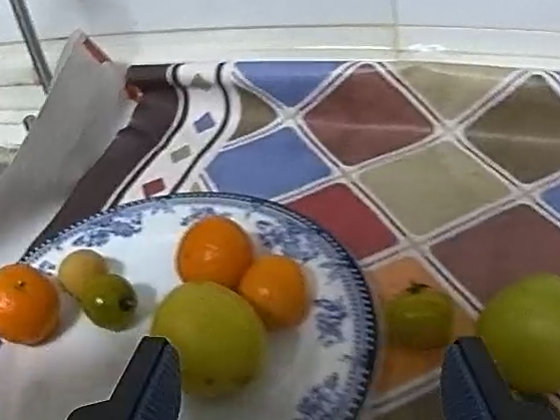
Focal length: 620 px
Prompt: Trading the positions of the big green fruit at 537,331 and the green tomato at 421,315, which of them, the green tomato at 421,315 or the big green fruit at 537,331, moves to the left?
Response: the big green fruit

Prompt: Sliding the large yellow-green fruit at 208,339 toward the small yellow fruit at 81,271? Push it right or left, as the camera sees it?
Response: left

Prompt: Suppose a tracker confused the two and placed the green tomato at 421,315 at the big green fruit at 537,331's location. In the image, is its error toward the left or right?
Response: right

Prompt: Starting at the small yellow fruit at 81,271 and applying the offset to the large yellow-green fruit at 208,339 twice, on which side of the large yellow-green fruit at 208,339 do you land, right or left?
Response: right

